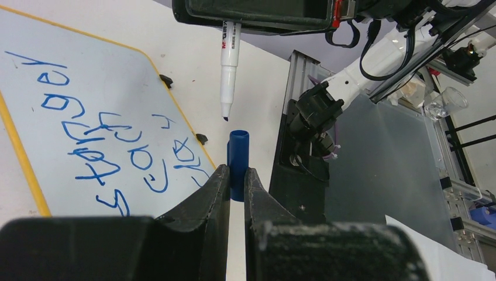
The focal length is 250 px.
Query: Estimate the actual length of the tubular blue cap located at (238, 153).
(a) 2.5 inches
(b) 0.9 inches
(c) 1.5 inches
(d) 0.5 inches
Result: (c)
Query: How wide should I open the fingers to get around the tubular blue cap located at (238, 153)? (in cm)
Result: 1.1 centimeters.
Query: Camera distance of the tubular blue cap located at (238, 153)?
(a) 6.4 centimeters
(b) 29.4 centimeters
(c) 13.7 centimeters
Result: (c)
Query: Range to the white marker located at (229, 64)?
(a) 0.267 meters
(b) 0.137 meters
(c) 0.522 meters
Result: (b)
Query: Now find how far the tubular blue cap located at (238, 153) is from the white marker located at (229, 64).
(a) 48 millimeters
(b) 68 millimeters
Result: (a)
